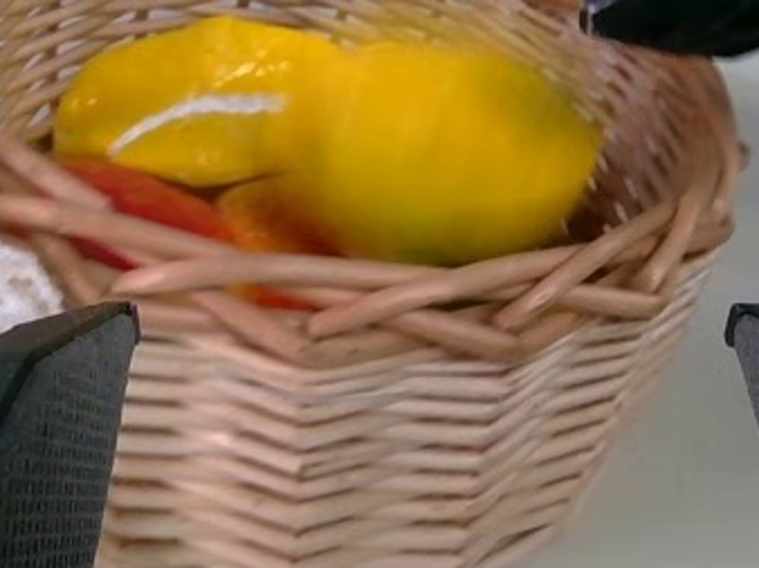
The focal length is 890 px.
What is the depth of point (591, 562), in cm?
21.7
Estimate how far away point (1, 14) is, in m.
0.232
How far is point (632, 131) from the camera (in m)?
0.250
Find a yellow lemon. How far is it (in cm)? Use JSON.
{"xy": [441, 156], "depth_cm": 20.9}
